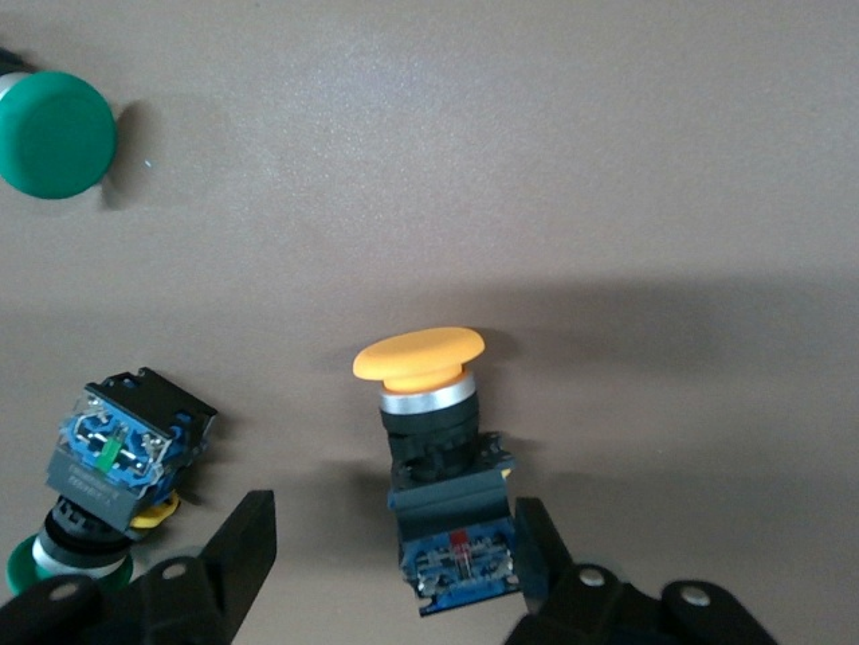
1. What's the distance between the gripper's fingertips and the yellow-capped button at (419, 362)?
2.1 in.
